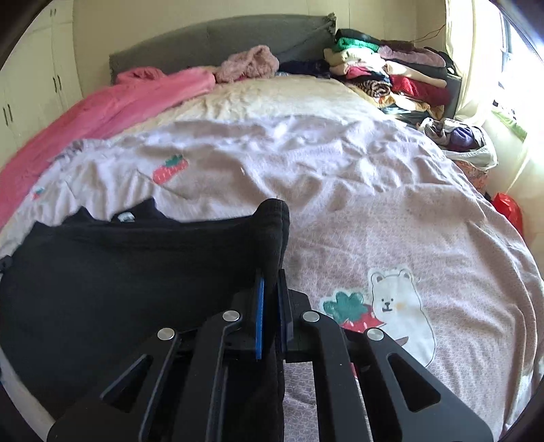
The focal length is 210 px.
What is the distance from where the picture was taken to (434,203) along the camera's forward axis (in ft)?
0.579

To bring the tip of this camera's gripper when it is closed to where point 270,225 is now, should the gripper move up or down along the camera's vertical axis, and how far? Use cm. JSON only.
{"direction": "up", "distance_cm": 3.5}

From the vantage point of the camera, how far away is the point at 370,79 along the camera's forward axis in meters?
0.966

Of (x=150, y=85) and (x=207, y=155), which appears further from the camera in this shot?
(x=150, y=85)

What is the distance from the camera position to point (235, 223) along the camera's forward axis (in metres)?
0.167

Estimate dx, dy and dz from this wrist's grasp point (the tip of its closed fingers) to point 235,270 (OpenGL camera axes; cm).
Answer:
(-2.5, 0.5, -0.9)

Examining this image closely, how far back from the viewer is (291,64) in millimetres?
1266

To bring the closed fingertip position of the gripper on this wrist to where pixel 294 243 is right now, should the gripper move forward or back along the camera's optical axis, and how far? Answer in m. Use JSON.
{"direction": "forward", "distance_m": 0.041}

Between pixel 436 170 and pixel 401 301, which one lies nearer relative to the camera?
pixel 401 301

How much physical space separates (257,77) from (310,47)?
62.4 cm

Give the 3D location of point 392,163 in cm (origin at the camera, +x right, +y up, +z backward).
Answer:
(17.3, 8.5, -25.1)

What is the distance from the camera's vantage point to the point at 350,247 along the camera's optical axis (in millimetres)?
163

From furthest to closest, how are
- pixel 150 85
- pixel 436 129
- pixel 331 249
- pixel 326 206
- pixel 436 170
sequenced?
pixel 436 129
pixel 150 85
pixel 436 170
pixel 326 206
pixel 331 249

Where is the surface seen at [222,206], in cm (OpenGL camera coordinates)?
(-4.9, 1.7, -21.0)

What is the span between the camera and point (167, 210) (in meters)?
0.213

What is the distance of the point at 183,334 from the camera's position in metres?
0.066

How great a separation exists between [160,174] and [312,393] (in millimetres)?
300

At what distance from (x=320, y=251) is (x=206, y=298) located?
0.309 feet

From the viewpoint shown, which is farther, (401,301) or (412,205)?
(412,205)

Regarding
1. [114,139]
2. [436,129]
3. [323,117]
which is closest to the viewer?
[323,117]

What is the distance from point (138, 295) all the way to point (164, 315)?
29 mm

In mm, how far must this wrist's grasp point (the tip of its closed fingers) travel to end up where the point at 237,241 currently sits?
40

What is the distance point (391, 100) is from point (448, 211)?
126.1 centimetres

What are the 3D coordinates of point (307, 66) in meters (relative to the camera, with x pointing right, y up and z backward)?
(0.280, 1.192, -1.235)

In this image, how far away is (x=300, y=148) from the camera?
28.3 centimetres

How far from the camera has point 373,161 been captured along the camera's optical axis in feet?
0.827

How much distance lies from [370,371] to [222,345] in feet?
0.165
